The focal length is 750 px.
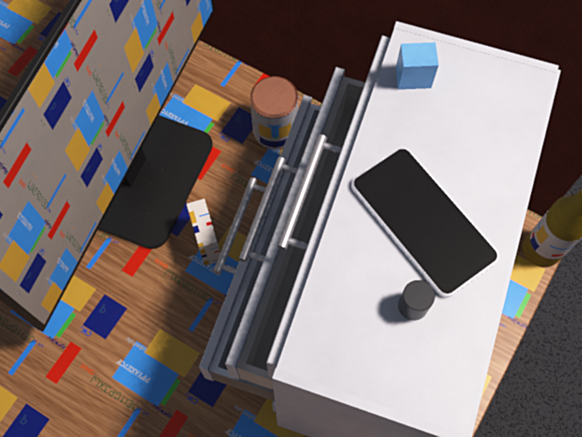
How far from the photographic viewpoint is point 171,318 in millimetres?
1132

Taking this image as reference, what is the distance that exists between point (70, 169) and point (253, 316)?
0.308m

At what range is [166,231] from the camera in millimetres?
1174

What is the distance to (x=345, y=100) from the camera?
1.025 meters

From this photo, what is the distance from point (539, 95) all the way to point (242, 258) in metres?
0.393

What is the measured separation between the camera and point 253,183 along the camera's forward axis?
1056 millimetres

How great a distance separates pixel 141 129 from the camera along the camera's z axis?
1130mm

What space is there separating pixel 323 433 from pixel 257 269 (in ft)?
0.757

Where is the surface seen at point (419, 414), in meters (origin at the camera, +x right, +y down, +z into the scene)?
(0.122, 0.185, 0.715)

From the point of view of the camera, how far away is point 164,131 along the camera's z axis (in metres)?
1.241

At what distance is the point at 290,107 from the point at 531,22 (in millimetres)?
470

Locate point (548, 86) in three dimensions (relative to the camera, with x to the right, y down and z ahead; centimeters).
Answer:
(29.0, -14.9, 85.1)

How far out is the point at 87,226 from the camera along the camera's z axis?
1063 mm

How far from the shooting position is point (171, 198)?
119.5 centimetres

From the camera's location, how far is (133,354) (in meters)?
1.111

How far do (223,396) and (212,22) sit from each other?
1.097 m

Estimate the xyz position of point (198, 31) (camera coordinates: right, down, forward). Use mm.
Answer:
(-150, -303, 1216)

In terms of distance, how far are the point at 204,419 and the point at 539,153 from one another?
23.25 inches
